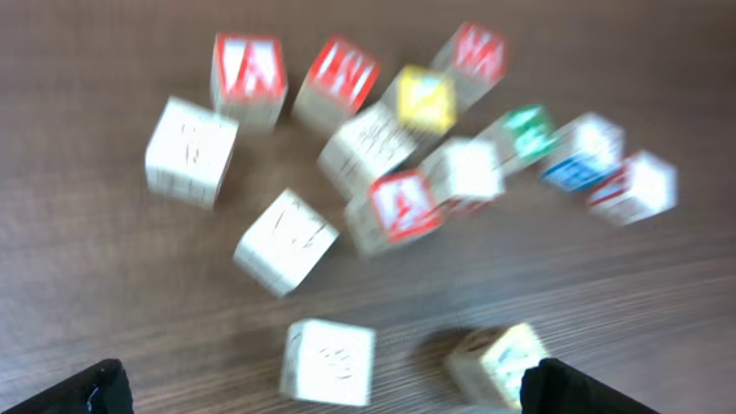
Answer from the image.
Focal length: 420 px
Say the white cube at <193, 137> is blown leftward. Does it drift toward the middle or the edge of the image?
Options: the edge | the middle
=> the edge
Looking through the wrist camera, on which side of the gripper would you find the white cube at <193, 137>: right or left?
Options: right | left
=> left
